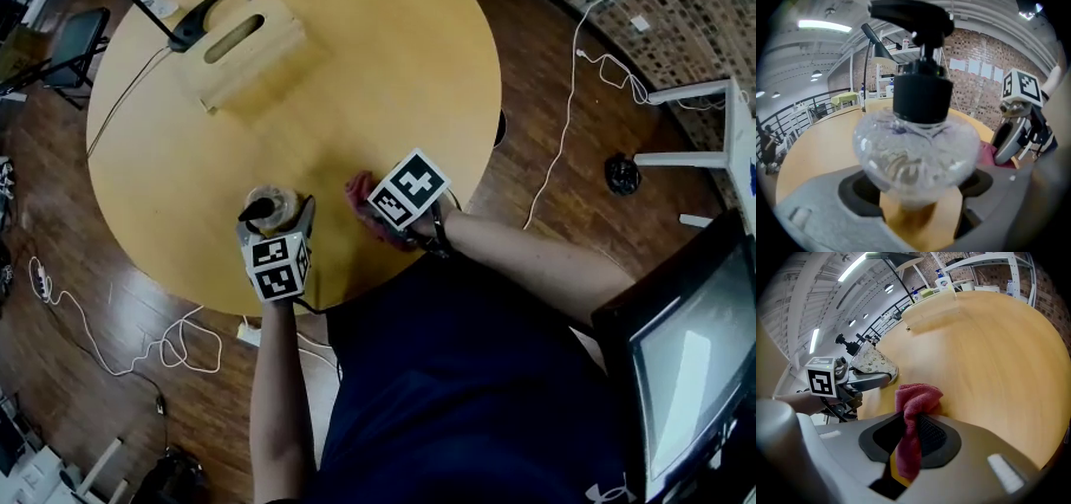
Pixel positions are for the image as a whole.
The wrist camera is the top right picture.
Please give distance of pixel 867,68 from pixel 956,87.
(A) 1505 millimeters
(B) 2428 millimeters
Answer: (B) 2428 millimeters
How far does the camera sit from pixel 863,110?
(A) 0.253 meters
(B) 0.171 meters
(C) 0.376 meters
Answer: (C) 0.376 meters
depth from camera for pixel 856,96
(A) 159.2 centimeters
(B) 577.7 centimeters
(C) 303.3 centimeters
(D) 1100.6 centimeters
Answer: (A) 159.2 centimeters
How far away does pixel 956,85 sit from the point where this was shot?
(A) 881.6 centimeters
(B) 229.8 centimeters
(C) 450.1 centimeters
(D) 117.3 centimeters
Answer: (D) 117.3 centimeters
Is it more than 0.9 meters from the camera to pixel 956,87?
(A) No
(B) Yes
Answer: (B) Yes
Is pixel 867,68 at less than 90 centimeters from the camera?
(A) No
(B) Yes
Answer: (A) No
